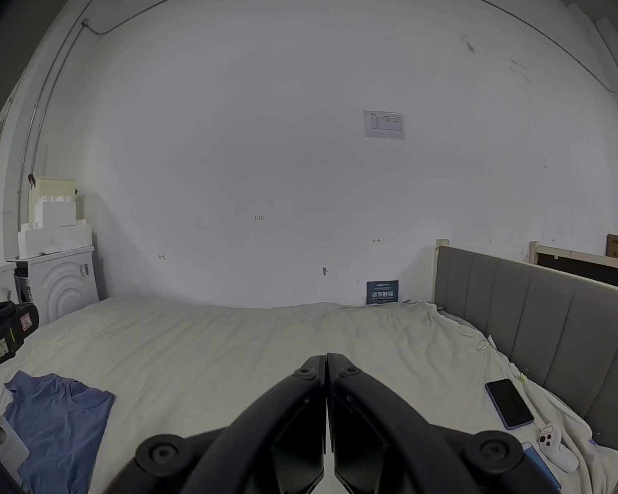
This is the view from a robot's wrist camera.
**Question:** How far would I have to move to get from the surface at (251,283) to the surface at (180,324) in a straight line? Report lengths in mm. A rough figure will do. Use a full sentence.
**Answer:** In the real scene, the surface at (251,283) and the surface at (180,324) are separated by 442 millimeters, point to point.

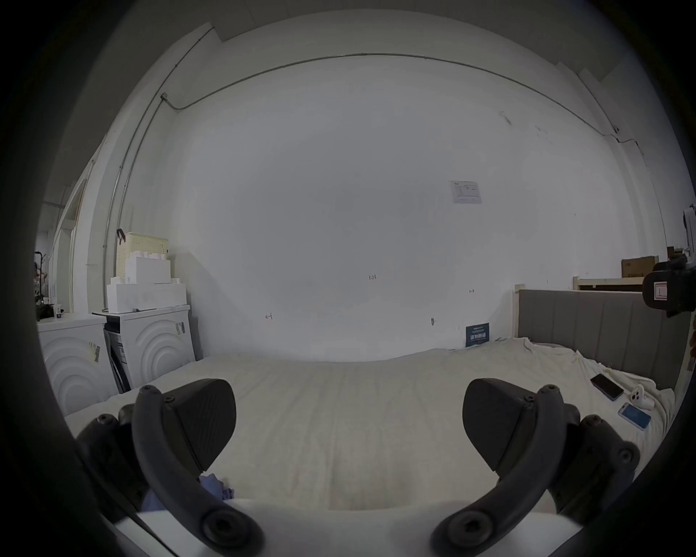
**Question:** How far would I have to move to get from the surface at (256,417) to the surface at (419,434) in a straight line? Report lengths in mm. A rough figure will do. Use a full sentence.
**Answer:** In the real scene, the surface at (256,417) and the surface at (419,434) are separated by 505 millimeters, point to point.

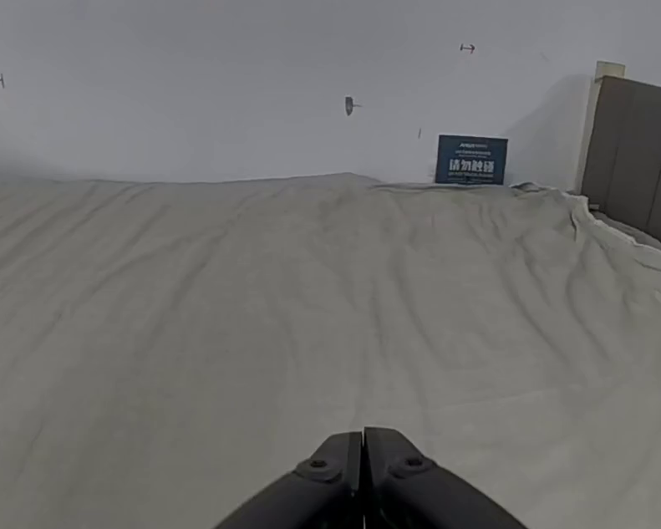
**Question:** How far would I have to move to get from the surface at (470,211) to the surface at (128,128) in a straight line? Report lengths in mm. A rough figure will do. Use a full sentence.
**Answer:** In the real scene, the surface at (470,211) and the surface at (128,128) are separated by 857 millimeters, point to point.

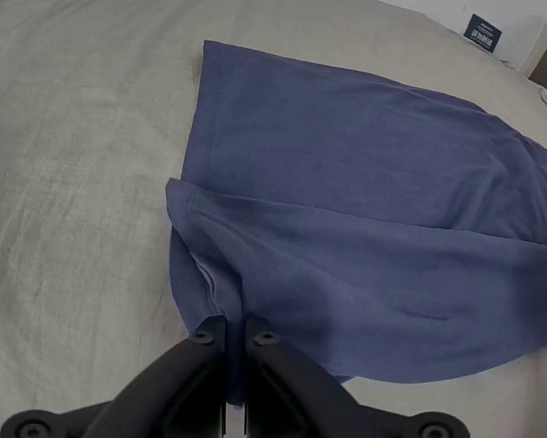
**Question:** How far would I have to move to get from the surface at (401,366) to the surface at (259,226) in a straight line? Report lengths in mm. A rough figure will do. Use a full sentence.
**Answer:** In the real scene, the surface at (401,366) and the surface at (259,226) are separated by 138 millimeters, point to point.

